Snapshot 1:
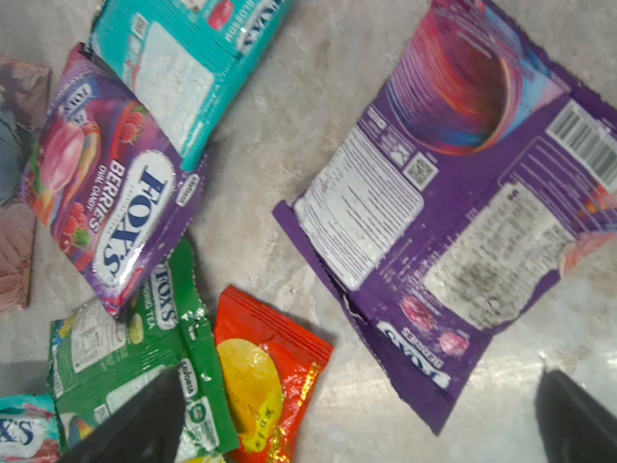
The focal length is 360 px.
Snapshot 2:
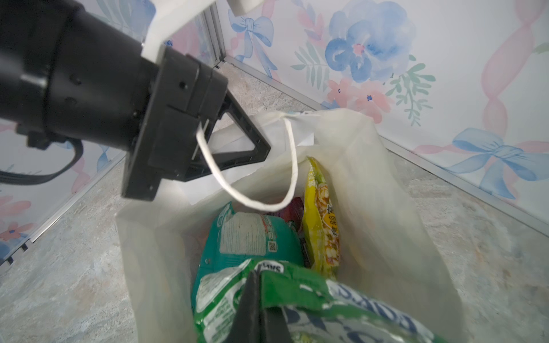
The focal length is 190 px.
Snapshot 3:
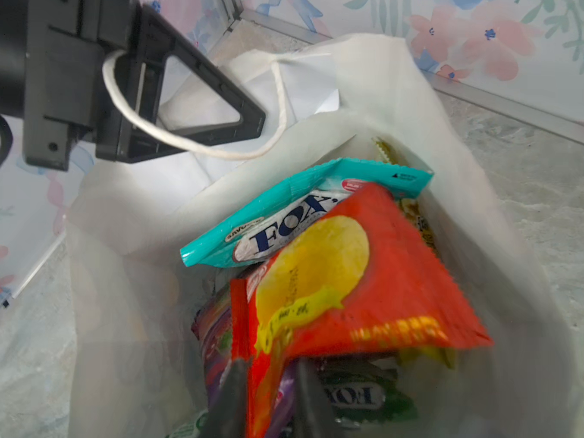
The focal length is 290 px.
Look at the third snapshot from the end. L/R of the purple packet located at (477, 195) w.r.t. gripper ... right
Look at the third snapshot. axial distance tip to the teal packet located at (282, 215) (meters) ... 0.075
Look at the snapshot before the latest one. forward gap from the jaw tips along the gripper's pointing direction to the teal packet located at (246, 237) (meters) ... 0.108
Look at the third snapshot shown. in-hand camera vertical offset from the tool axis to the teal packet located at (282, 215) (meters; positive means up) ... 0.016
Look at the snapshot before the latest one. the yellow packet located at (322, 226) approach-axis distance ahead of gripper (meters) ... 0.089
